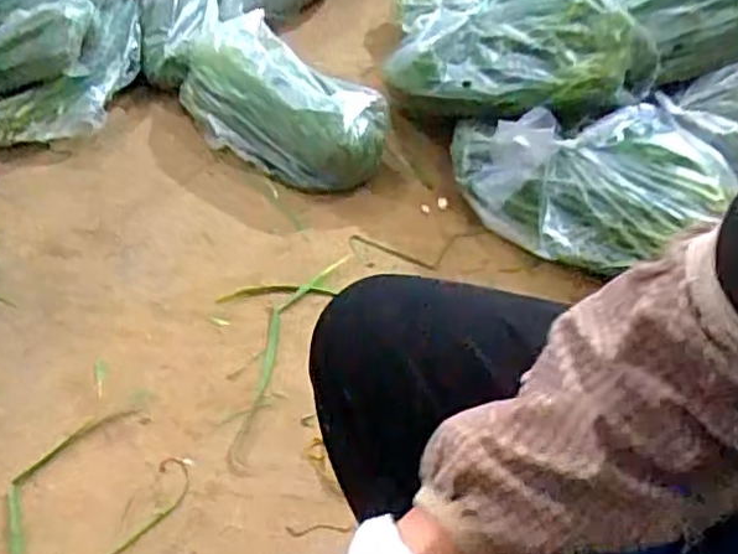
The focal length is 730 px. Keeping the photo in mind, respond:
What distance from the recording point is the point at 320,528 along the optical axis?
31.01 inches

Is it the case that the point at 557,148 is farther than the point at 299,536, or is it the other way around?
the point at 557,148

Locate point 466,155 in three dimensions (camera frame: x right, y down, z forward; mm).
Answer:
(144, -184, 1163)

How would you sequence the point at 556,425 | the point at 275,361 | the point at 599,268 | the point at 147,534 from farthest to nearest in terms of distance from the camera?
1. the point at 599,268
2. the point at 275,361
3. the point at 147,534
4. the point at 556,425

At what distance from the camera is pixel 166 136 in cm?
124.0

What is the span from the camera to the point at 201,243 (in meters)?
1.102

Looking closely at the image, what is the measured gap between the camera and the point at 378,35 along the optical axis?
5.099 feet

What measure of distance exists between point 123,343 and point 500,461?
73.4cm

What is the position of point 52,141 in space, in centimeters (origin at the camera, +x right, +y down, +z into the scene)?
(-56.0, -23.7, 126.0)

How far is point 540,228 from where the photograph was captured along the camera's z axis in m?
1.090

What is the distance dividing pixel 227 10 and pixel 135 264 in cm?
55.0

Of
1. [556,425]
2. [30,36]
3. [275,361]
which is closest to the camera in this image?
[556,425]

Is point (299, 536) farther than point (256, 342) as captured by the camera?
No

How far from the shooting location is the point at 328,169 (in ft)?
3.799

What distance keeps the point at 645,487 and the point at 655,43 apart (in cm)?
97.1

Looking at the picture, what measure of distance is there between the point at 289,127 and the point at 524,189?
1.253ft

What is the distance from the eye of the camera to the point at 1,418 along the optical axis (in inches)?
33.69

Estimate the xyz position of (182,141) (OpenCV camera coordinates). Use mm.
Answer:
(-322, -229, 1245)

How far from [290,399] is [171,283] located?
10.68 inches

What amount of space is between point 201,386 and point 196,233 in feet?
0.937

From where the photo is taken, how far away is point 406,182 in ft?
4.010

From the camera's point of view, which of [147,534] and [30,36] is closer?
[147,534]

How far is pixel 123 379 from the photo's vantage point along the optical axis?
908 mm
